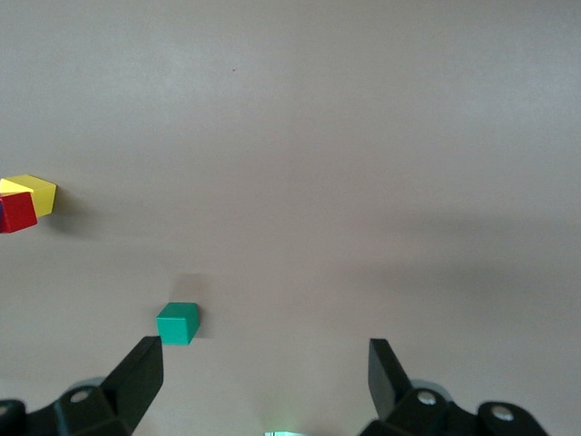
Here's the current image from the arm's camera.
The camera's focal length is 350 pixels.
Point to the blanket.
I'd need a view that shows the blanket, and this one doesn't.

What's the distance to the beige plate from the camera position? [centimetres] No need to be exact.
I don't see a beige plate.

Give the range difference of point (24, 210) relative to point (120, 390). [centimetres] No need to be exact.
By about 38 cm.

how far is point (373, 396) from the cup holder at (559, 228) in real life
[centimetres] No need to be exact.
I can't find the cup holder in this picture.

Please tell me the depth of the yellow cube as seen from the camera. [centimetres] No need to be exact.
Looks like 51 cm.

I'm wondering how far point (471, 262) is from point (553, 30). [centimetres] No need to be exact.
I get 33 cm.

